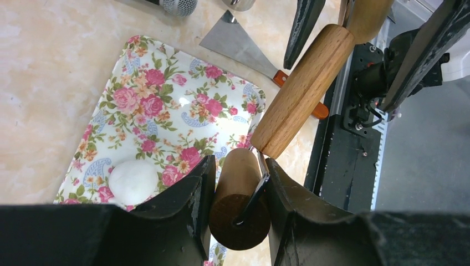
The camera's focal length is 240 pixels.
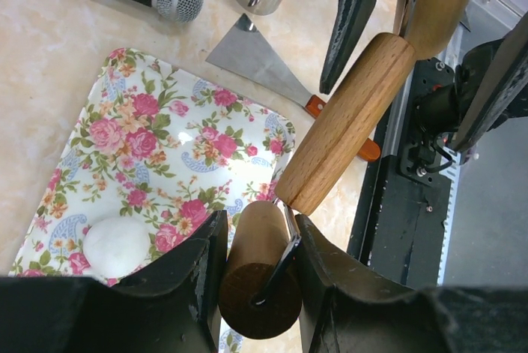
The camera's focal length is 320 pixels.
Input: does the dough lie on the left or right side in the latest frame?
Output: left
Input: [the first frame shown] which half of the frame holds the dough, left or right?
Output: left
